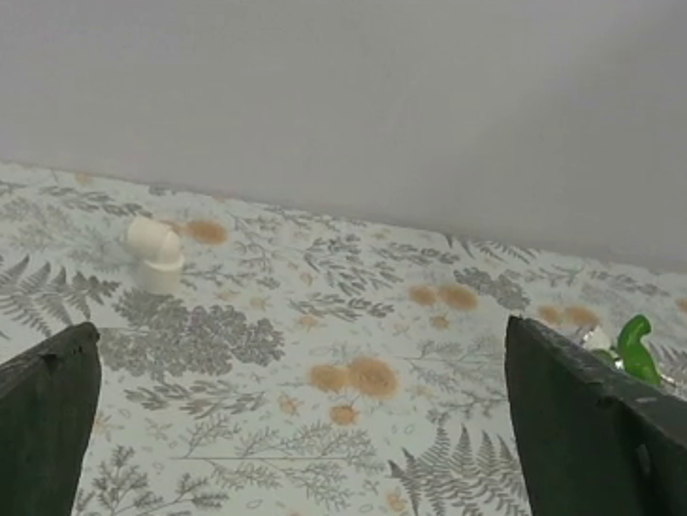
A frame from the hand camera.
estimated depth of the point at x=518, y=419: 141 mm
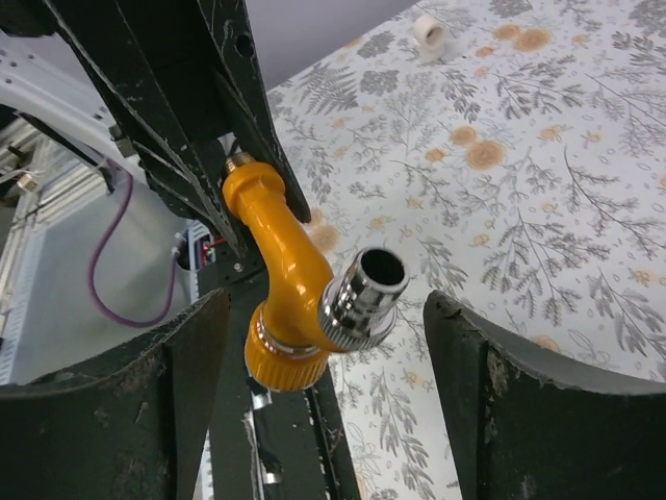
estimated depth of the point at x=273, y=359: 162 mm
